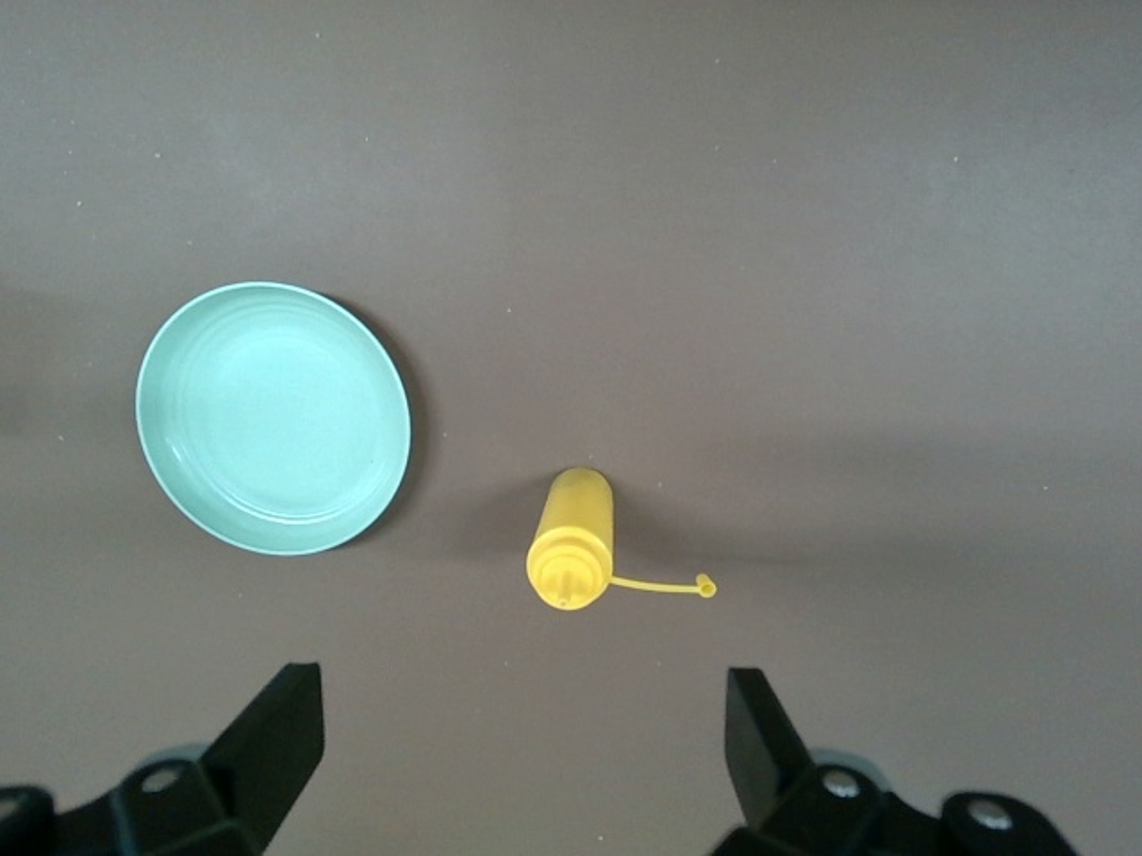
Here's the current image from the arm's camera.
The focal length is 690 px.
Which is more close to camera, the yellow squeeze bottle or the mint-green plate?
A) the yellow squeeze bottle B) the mint-green plate
Answer: A)
Tell me the width of the mint-green plate in the real world.
A) 7.8 inches B) 15.9 inches C) 3.8 inches
Answer: A)
